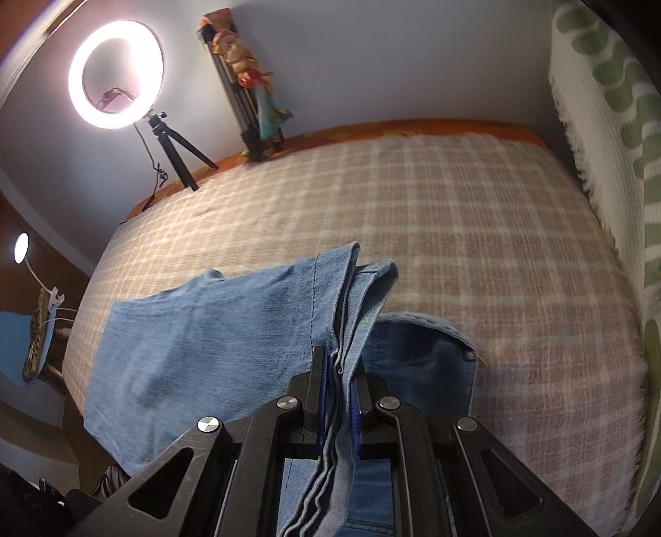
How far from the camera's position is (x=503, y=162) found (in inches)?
9.92

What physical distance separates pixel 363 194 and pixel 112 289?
0.549 m

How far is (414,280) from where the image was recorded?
210 mm

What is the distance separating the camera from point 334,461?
0.092m

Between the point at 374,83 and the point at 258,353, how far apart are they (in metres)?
0.438

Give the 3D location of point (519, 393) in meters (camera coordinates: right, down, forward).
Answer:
(0.139, 0.080, 0.133)

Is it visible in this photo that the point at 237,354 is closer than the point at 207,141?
Yes

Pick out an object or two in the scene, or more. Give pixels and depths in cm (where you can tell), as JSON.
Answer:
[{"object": "beige checked blanket", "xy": [455, 215], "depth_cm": 23.2}, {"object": "tripod", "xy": [175, 160], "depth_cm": 41.7}, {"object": "darker denim portion", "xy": [422, 355]}]

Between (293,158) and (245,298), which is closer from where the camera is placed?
(245,298)

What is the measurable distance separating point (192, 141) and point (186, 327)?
449 millimetres

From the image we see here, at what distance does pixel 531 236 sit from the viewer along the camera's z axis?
0.633 feet

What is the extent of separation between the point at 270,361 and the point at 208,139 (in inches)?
19.79

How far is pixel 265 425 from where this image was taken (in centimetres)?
6.6

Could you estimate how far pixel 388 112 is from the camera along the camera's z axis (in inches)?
14.57

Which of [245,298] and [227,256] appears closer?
[245,298]

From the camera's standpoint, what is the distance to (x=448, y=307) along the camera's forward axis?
0.189 metres

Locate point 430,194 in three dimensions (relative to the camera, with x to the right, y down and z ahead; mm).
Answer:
(114, -101, 256)

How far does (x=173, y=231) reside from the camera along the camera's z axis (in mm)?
406
